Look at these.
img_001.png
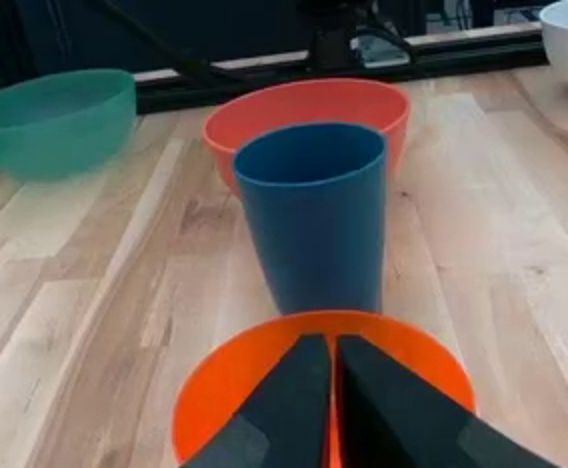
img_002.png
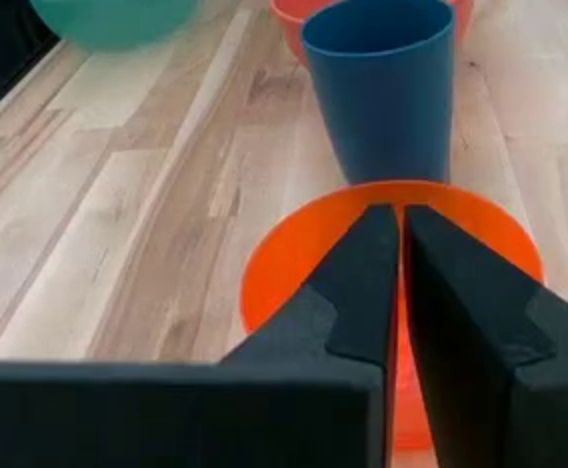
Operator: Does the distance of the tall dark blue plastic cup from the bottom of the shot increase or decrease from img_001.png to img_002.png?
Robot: increase
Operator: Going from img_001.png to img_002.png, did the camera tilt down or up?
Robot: down
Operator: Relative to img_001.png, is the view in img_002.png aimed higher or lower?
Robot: lower
